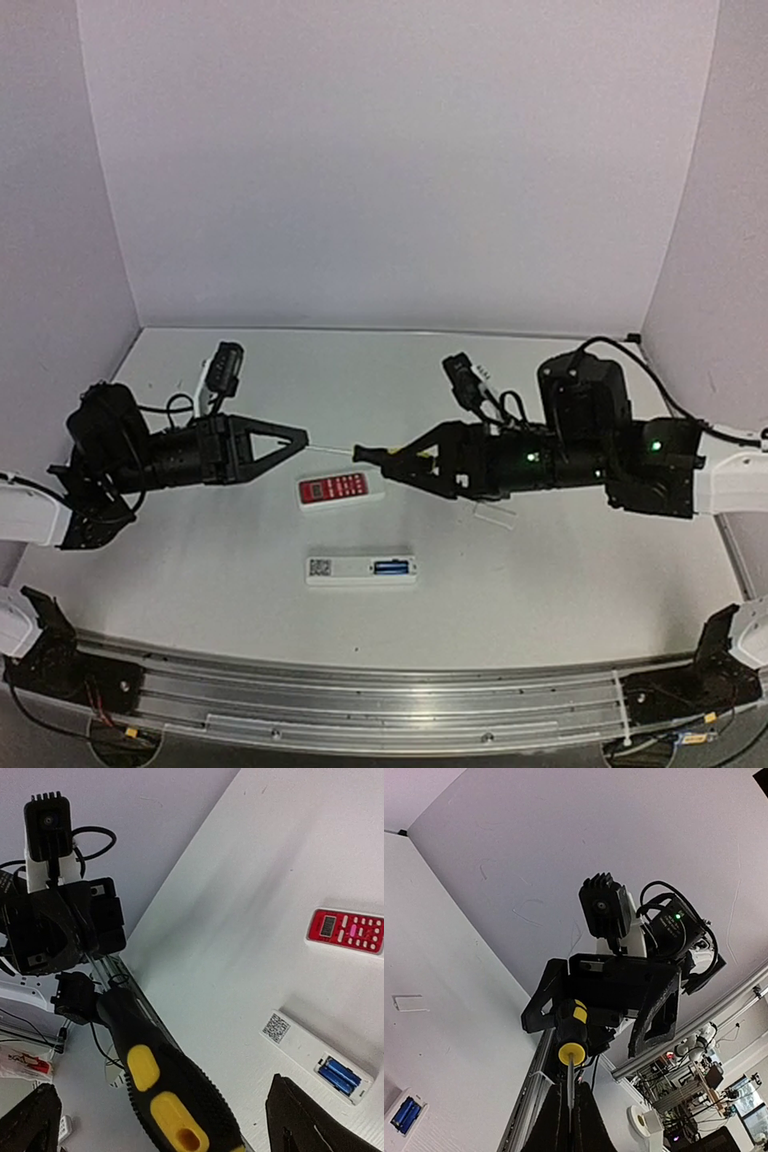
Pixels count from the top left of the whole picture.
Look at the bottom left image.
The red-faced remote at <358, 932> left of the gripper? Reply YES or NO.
NO.
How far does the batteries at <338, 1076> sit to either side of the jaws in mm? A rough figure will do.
Right: 176mm.
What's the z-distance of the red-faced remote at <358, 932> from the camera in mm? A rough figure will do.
Roughly 254mm.
